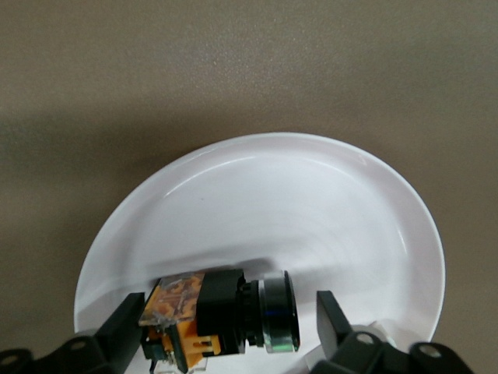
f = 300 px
**Question:** what's the in-plane offset to the pink plate located at column 272, row 202 from the tool tip's line
Report lengths in cm. Answer in a sentence.
**Answer:** Correction is 2 centimetres to the right and 5 centimetres up.

**Question:** In 3D, how far are the fingertips from the orange switch located at column 222, row 315? Report lengths in cm. Tell me briefly.
**Answer:** My estimate: 4 centimetres.

